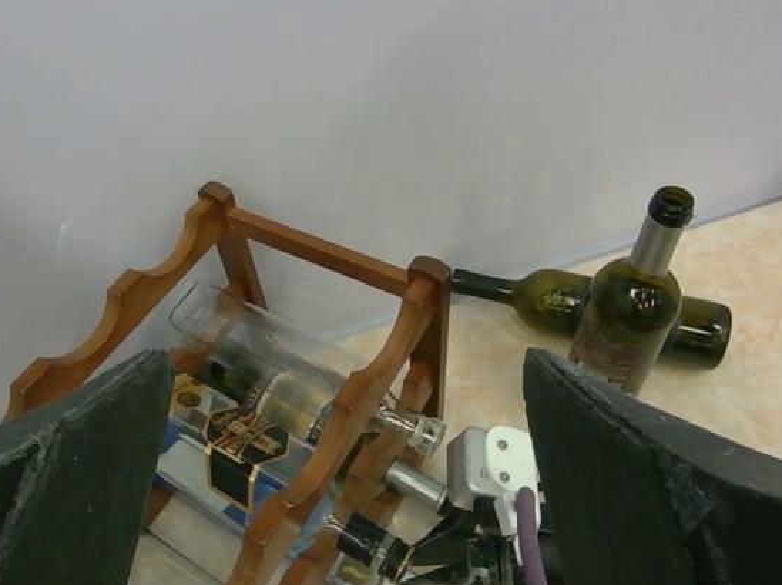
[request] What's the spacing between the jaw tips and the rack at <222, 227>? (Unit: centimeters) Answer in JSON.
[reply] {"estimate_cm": 41.5}
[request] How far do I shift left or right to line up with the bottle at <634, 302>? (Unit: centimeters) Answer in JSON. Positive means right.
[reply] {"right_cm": 23.5}
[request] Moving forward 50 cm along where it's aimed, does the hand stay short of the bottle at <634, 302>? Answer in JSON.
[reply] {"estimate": false}
